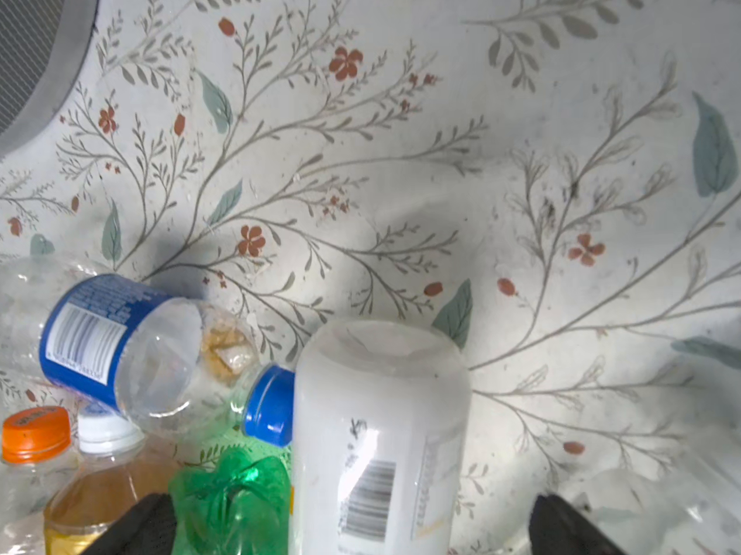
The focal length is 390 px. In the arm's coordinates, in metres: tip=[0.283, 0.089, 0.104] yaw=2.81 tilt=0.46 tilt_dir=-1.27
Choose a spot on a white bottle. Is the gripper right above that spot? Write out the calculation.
White bottle: pixel (376, 471)
Where the gripper would land: (386, 456)
Error right in the picture ≈ -0.003 m
Error up in the picture ≈ -0.005 m
Picture right, in the arm's axes = (cos(yaw), sin(yaw)) = (cos(2.81), sin(2.81)) = (-0.946, 0.326)
Picture up, in the arm's axes = (-sin(yaw), cos(yaw)) = (-0.326, -0.946)
Move = error right × picture right + error up × picture up = -0.003 × (-0.946, 0.326) + (-0.005) × (-0.326, -0.946) = (0.004, 0.004) m
Target = tip + move = (0.283, 0.089) + (0.004, 0.004) = (0.287, 0.093) m
Distance to move = √(0.004² + 0.004²) = 0.006 m
Lined up (within 0.02 m)? 0.006 < 0.02, so yes
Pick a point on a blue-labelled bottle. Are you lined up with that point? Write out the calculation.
Blue-labelled bottle: pixel (116, 345)
Where the gripper would land: (386, 456)
Error right in the picture ≈ -0.120 m
Error up in the picture ≈ 0.023 m
Picture right, in the arm's axes = (cos(yaw), sin(yaw)) = (cos(2.81), sin(2.81)) = (-0.946, 0.326)
Picture up, in the arm's axes = (-sin(yaw), cos(yaw)) = (-0.326, -0.946)
Move = error right × picture right + error up × picture up = -0.120 × (-0.946, 0.326) + 0.023 × (-0.326, -0.946) = (0.106, -0.061) m
Target = tip + move = (0.283, 0.089) + (0.106, -0.061) = (0.389, 0.028) m
Distance to move = √(0.106² + (-0.061)²) = 0.122 m
Lined up (within 0.02 m)? 0.122 ≥ 0.02, so no
